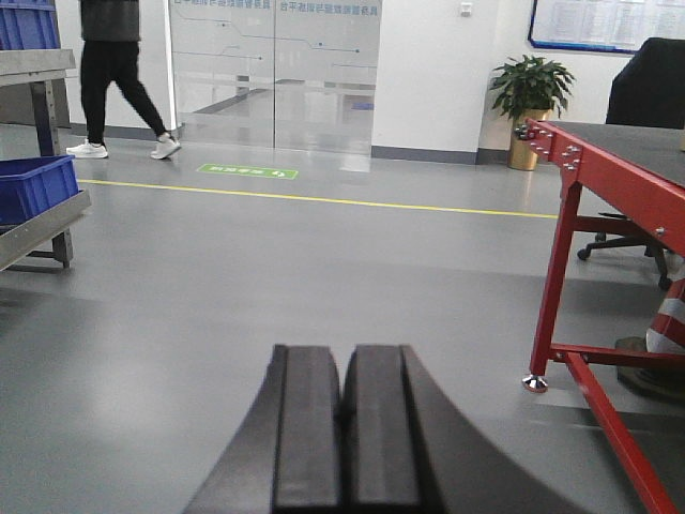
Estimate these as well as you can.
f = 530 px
I want the one farther from the camera, the surface at column 277, row 295 or the striped cone located at column 670, row 321.

The surface at column 277, row 295.

distance camera the surface at column 376, row 460

0.08 m.

How much further from the camera does the surface at column 365, row 191 appear to be than the surface at column 589, row 332?

1.64 m.

Depth reading at the surface at column 617, row 484?

1.31 m.

